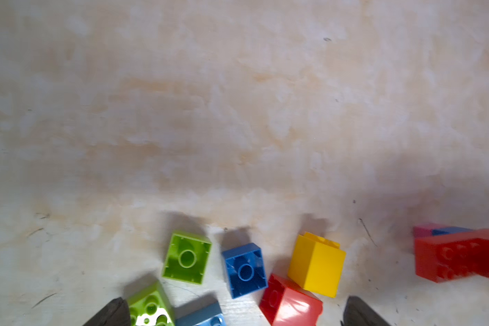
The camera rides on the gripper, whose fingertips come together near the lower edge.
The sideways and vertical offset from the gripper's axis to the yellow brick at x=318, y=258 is 3 inches right and 2 inches down.
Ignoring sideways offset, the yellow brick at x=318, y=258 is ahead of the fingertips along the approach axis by 3 inches.
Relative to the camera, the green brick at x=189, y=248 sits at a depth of 7 inches.
